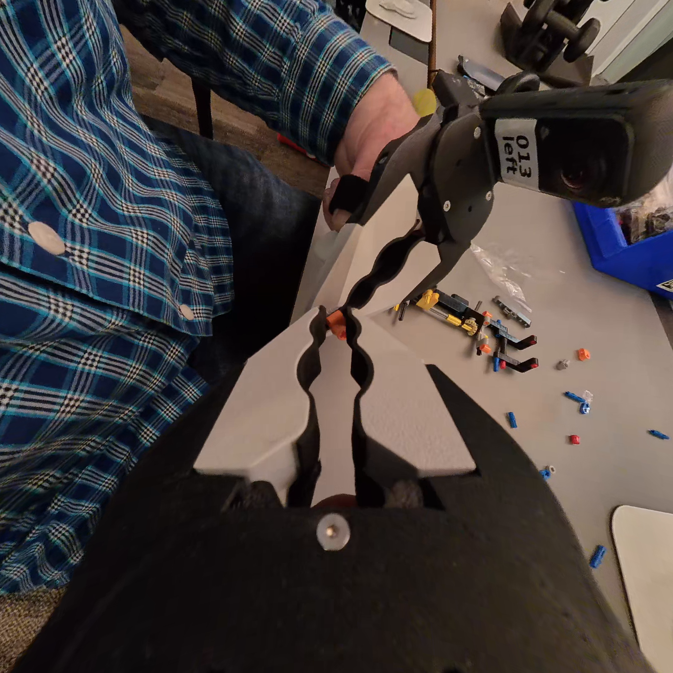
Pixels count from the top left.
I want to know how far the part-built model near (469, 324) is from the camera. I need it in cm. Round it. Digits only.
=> 32
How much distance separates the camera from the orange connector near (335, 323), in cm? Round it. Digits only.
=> 15
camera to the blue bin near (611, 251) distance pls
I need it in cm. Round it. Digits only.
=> 42
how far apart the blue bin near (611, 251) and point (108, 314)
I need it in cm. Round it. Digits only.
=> 60
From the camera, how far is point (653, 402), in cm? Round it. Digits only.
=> 37
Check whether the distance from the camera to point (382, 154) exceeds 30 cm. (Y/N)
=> N
